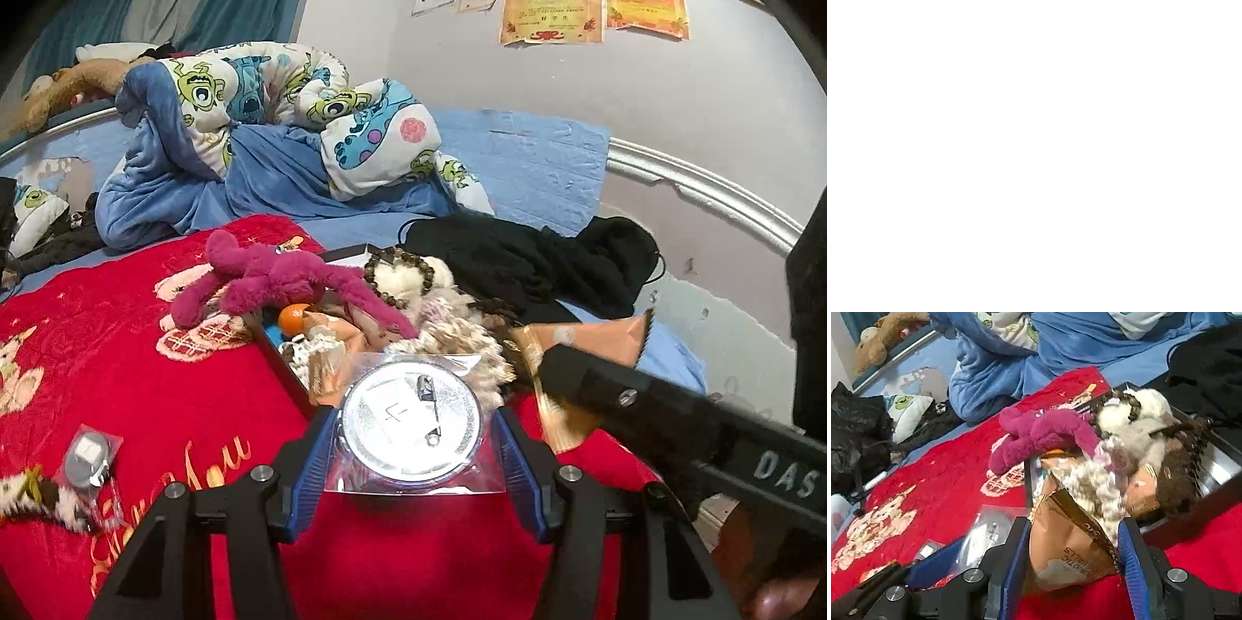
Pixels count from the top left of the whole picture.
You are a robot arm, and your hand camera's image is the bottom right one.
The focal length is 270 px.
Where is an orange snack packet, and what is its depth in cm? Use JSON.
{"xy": [1070, 547], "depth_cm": 10.7}
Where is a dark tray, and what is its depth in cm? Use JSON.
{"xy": [1228, 484], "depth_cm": 19.4}
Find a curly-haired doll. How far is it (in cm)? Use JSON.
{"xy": [1179, 476], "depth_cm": 19.2}
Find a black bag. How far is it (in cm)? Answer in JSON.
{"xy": [853, 430], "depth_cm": 98.7}
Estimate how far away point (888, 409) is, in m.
1.233
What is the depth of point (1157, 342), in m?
0.824
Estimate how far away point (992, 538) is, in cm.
15.8
